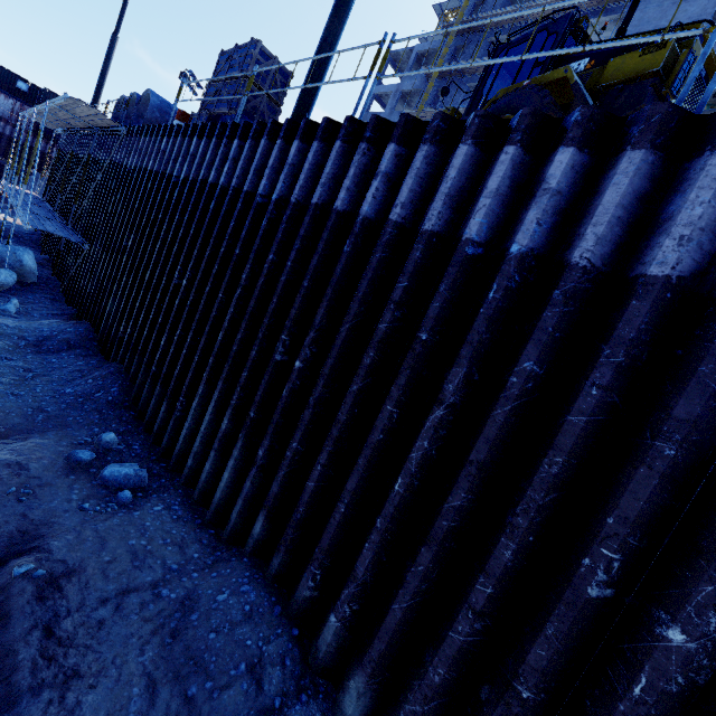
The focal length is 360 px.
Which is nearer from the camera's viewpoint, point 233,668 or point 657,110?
point 657,110

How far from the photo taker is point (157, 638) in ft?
11.6

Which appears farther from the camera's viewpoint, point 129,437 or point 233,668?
point 129,437

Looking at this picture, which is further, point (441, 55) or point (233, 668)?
point (441, 55)

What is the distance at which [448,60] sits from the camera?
34156 mm

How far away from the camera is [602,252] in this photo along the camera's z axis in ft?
9.00

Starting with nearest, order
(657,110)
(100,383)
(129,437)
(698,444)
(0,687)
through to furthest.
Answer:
(698,444) → (657,110) → (0,687) → (129,437) → (100,383)

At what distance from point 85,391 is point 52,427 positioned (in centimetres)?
125

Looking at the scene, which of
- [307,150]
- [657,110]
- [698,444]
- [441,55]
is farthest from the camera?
[441,55]

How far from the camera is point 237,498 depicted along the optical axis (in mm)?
5184

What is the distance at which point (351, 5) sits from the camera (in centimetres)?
678

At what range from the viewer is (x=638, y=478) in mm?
2355

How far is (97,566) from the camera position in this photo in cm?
400

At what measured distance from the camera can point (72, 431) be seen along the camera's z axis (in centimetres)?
660

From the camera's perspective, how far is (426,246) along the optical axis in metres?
3.72

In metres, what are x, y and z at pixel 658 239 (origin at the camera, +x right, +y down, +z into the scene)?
(2.12, -0.83, 2.53)

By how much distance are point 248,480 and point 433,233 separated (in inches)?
153

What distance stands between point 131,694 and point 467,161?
18.9 feet

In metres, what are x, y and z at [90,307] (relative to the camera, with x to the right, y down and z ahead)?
(-8.40, -1.60, 11.22)

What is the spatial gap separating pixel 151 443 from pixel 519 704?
6.77 metres

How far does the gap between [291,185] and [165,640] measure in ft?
19.3

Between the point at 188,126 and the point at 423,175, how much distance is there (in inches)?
296

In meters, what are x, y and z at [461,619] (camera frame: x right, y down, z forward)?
(0.84, 2.11, 2.89)
